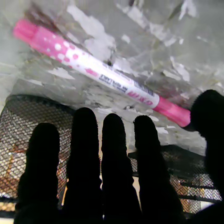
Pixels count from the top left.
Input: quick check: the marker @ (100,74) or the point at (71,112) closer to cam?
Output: The marker @ (100,74).
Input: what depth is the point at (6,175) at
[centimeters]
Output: Approximately 14.9cm.
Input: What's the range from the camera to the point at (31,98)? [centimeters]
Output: Approximately 16.2cm.
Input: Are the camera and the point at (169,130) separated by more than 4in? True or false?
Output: True.
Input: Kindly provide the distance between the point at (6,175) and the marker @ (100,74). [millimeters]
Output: Approximately 121mm.
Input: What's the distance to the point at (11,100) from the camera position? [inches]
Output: Approximately 6.7in.
